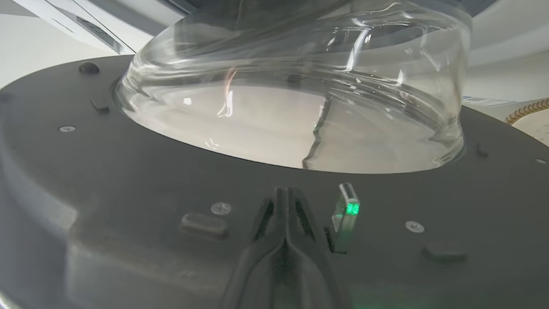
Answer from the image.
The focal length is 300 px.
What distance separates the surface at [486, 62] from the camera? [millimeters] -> About 355 mm.
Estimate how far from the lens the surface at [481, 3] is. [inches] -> About 9.2 in.
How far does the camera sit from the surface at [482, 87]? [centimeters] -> About 45.0 cm.
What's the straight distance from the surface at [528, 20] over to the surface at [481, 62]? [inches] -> About 4.3 in.
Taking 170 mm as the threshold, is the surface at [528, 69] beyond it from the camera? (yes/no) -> Yes.
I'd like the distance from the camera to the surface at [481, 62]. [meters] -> About 0.357 m.
